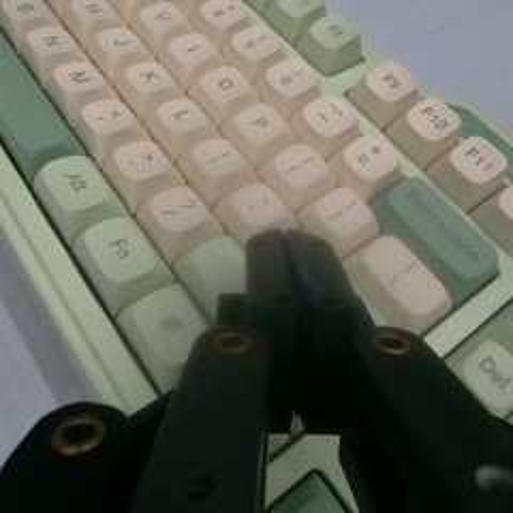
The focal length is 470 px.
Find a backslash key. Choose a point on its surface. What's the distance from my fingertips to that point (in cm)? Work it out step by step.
Where the fingertips would meet: at (283, 283), depth ≈ 11.2 cm
Backslash key: at (398, 281), depth ≈ 11.9 cm
Ahead = object depth − fingertip depth = 11.9 − 11.2 = 0.7 cm
Right of the fingertips ≈ 3.0 cm
Down from the fingertips ≈ 0.0 cm
Distance = √(ahead² + right² + down²) = √(0.7² + 3.0² + 0.0²) = 3.1 cm
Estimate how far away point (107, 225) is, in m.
0.116
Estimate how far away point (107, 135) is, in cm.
13.0
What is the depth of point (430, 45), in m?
0.235
